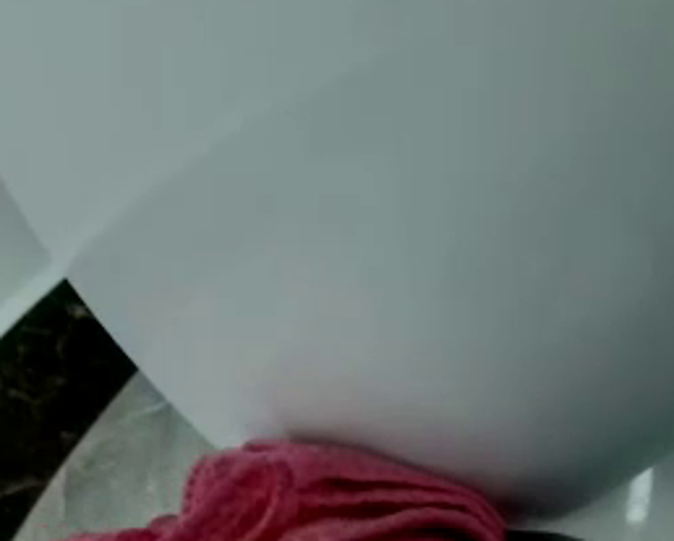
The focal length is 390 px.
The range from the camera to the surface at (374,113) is 7.4 cm.
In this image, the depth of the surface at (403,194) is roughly 7.8 cm.
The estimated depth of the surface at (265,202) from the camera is 9.4 cm.
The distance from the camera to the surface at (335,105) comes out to 7.7 cm.
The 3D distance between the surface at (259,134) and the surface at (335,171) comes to 1.9 cm.
